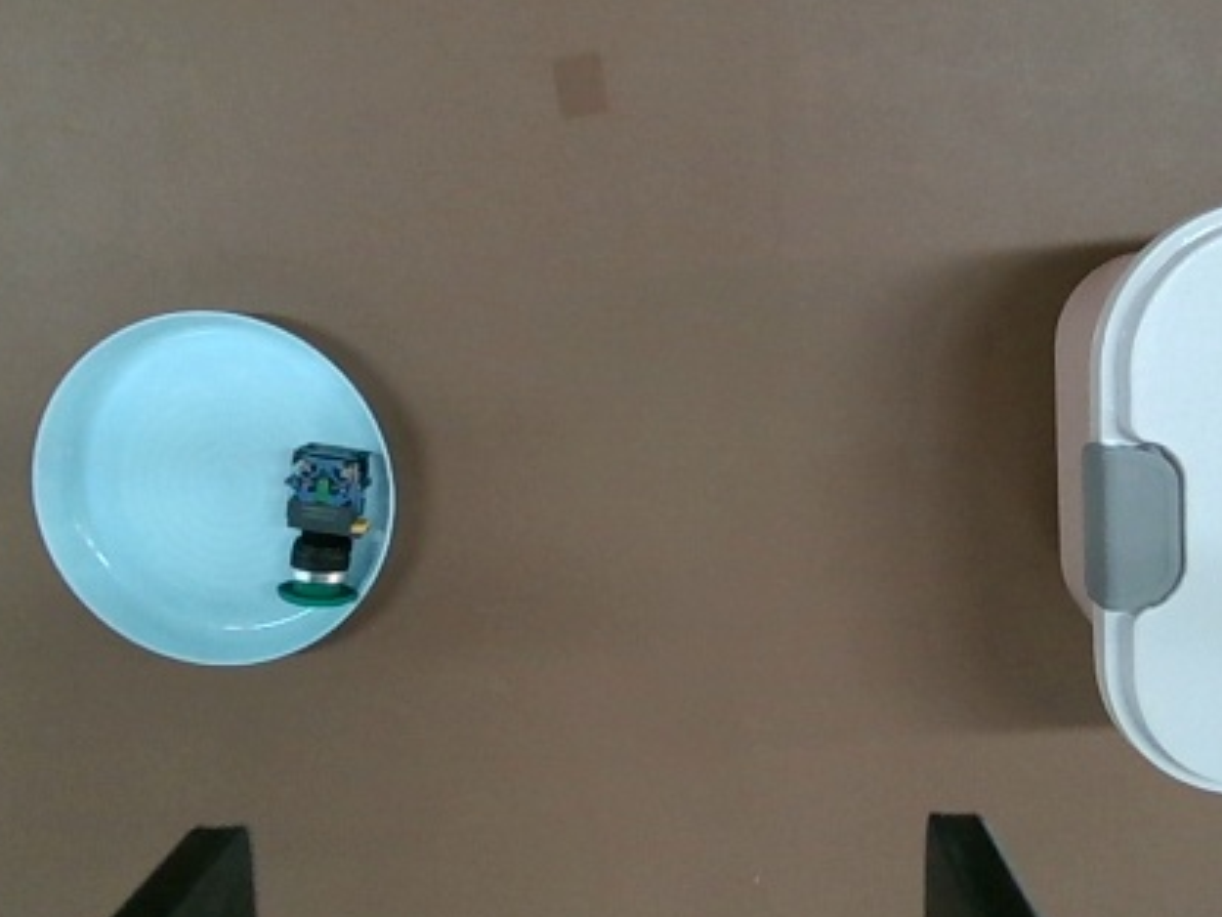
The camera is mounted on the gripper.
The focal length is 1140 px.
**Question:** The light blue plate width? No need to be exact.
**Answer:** Approximately 18 centimetres.

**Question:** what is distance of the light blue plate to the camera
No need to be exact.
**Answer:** Close to 58 centimetres.

